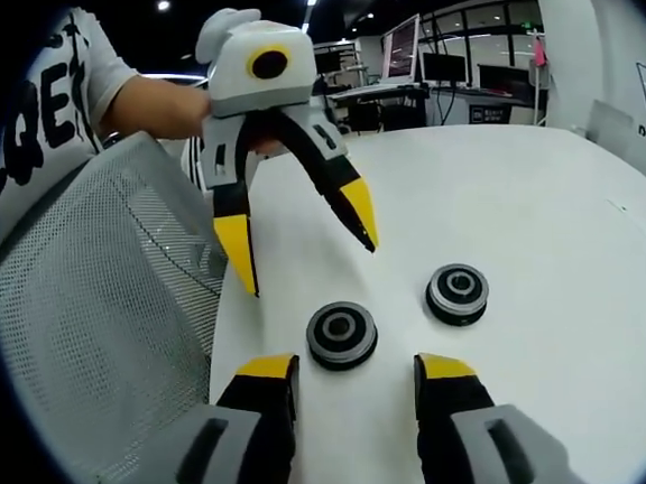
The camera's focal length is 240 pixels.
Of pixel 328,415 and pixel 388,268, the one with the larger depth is pixel 388,268.
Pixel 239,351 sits 15.7 centimetres from the camera.
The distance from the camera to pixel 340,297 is 17.8 centimetres.
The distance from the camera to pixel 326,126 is 16.7 centimetres.
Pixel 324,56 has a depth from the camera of 261.1 centimetres.
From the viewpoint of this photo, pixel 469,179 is 27.9 centimetres away.
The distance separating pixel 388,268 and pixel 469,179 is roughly 20.6 centimetres.
